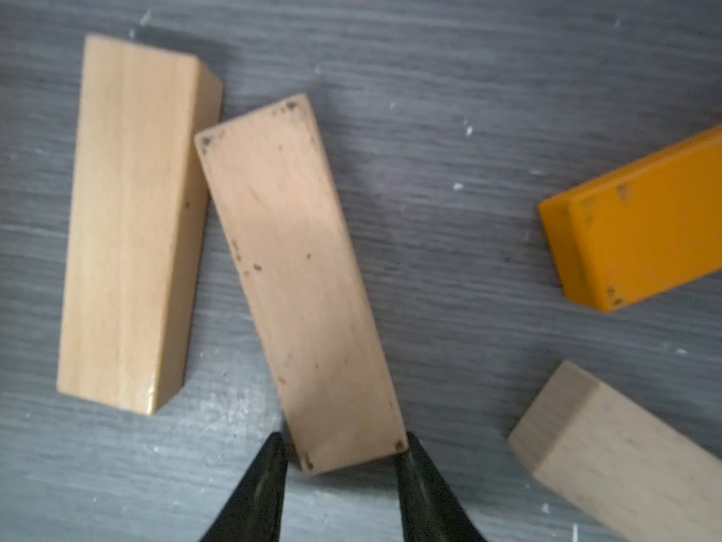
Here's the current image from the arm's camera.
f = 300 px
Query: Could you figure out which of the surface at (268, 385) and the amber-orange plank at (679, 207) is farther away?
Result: That's the surface at (268, 385).
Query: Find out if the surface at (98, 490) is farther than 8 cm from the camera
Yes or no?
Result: yes
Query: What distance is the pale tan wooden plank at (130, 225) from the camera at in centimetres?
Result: About 7.5 cm from the camera.
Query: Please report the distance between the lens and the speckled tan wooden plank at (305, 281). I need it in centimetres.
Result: The camera is 7.7 cm from the speckled tan wooden plank at (305, 281).
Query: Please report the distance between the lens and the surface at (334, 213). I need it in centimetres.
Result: Roughly 7.3 cm from the viewpoint.
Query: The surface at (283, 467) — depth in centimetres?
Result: Looks like 8.6 cm.
